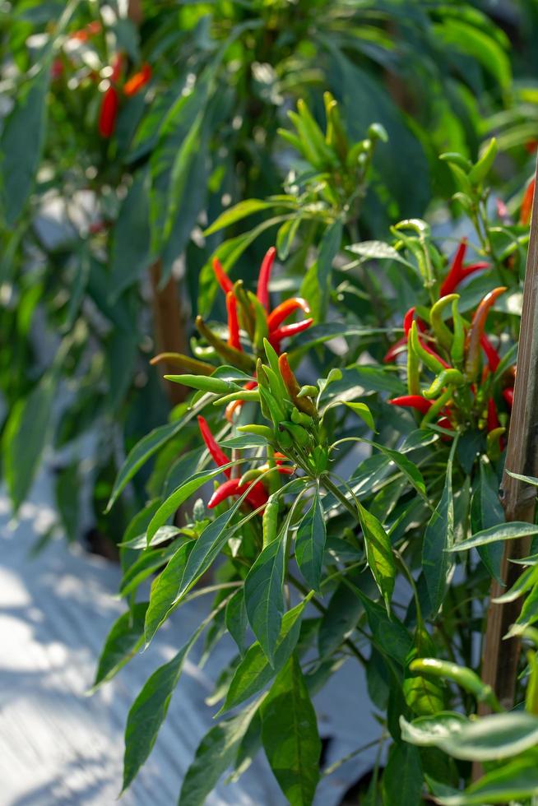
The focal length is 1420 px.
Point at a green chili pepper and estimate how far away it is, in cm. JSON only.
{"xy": [457, 678], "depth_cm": 59.5}
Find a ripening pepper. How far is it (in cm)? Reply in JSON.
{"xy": [479, 332], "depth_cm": 75.7}
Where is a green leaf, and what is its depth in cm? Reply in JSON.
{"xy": [151, 711], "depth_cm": 77.6}
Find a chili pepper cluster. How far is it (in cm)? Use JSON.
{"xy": [455, 362], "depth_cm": 75.5}
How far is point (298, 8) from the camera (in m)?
1.132
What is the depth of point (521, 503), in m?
0.728
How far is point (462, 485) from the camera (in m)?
0.794
